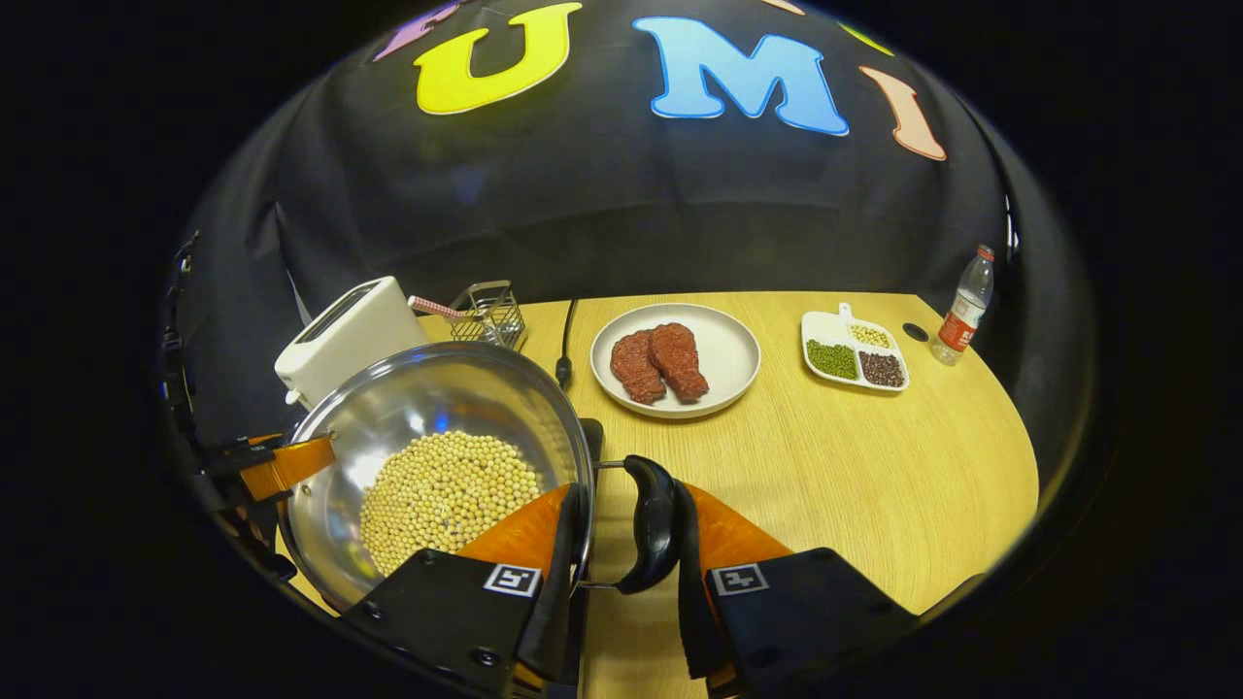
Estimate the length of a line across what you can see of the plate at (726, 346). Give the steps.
Physical span ≈ 20.7 cm
Edges: (591, 361), (759, 361)
Span in pixels = 759 - 591 = 168 px
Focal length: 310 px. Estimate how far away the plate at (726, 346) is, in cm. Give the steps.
Depth = focal length * physical span / span in pixels = 310 * 20.7 / 168 = 38.2 cm
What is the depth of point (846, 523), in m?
0.190
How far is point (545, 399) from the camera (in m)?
0.175
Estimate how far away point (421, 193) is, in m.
0.419
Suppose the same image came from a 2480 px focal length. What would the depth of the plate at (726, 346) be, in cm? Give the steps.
Depth = focal length * physical span / span in pixels = 2480 * 20.7 / 168 = 305.6 cm
